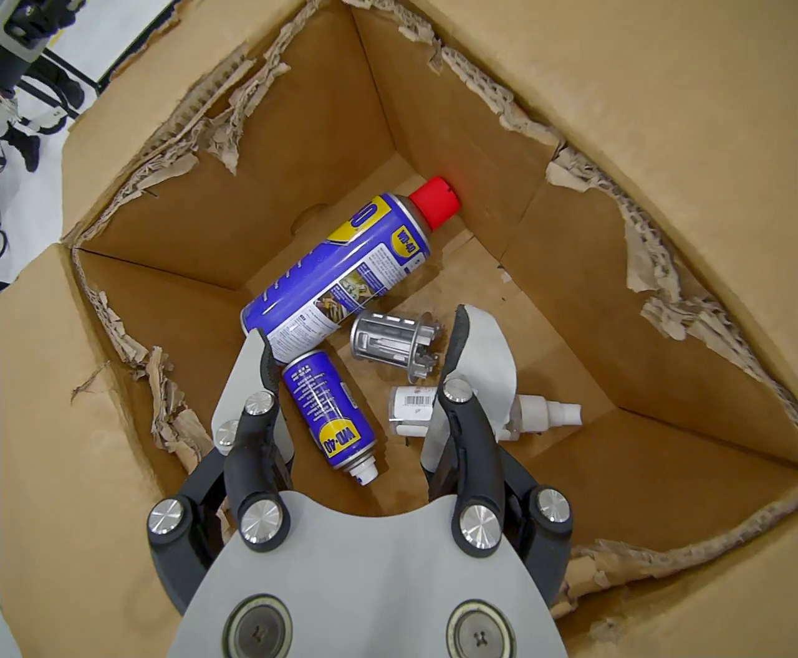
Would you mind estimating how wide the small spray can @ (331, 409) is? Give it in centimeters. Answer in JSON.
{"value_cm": 4.2}
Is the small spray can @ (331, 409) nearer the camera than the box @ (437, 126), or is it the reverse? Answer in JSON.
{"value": "box"}
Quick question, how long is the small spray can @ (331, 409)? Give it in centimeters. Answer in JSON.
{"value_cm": 11.6}
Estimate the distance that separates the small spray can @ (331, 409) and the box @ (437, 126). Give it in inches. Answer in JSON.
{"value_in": 8.4}
